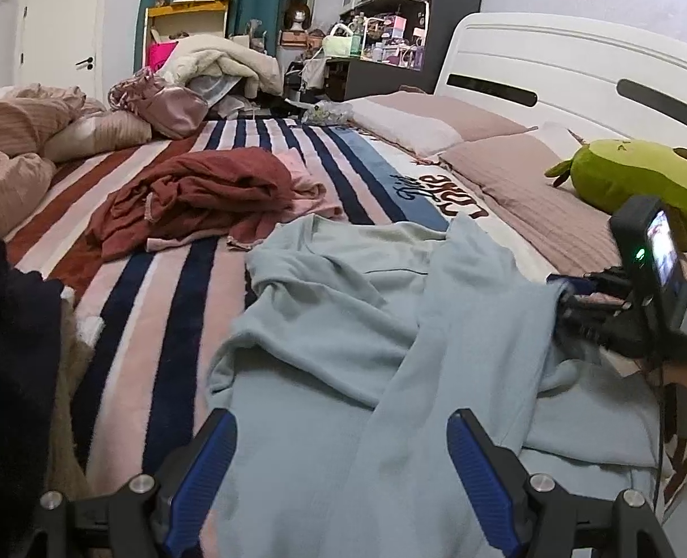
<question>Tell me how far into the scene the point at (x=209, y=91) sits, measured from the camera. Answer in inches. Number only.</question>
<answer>57.9</answer>
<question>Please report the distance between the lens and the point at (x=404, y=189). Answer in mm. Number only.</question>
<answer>640</answer>
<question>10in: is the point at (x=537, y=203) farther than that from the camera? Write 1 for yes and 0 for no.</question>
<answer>1</answer>
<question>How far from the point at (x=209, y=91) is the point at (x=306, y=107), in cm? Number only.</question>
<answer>69.1</answer>
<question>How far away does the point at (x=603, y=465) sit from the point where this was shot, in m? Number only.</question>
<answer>0.181</answer>
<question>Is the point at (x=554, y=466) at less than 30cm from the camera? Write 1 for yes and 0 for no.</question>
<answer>1</answer>
